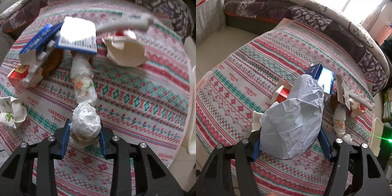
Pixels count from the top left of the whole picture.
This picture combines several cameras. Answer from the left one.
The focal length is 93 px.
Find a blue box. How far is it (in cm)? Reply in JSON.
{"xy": [41, 38], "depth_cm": 12.6}
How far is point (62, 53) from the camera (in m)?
0.17
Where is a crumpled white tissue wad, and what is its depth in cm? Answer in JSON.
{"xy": [85, 120], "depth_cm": 8.9}
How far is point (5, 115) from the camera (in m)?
0.16
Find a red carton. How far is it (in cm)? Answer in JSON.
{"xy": [19, 74], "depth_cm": 14.9}
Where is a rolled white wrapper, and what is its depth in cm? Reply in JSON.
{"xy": [84, 84], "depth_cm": 11.7}
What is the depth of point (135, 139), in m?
0.12
